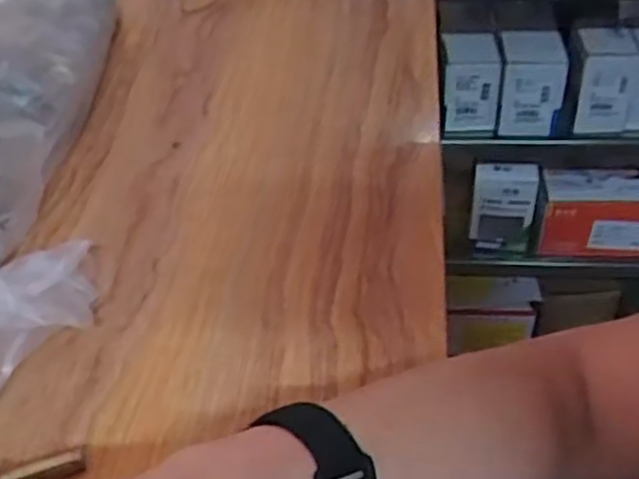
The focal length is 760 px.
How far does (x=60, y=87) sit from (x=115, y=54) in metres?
0.15

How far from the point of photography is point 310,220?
53.5 cm

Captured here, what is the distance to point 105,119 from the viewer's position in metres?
0.63

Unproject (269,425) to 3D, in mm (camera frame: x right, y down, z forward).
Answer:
(-21, 79, 324)

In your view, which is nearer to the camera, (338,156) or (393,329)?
(393,329)

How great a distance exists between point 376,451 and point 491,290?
92.2cm

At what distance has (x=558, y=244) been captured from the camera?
42.66 inches

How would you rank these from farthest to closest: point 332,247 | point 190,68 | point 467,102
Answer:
point 467,102 → point 190,68 → point 332,247

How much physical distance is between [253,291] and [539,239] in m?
0.70

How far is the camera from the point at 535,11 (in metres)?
0.92

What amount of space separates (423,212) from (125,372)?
229mm

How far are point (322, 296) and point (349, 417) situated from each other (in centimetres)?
15.3

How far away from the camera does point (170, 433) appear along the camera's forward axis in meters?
0.41

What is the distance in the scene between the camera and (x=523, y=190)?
41.00 inches

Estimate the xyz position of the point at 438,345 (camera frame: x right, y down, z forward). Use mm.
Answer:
(70, 62, 447)

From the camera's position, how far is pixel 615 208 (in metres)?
1.05

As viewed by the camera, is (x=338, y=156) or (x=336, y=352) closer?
(x=336, y=352)

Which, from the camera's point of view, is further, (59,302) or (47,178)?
(47,178)

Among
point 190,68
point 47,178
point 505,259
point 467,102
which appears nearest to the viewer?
point 47,178

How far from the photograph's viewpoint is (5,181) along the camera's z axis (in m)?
0.52

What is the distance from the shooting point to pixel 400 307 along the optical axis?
46.8 centimetres

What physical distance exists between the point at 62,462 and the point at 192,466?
0.409ft

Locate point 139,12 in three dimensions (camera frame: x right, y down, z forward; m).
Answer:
(-0.190, -0.239, 0.794)
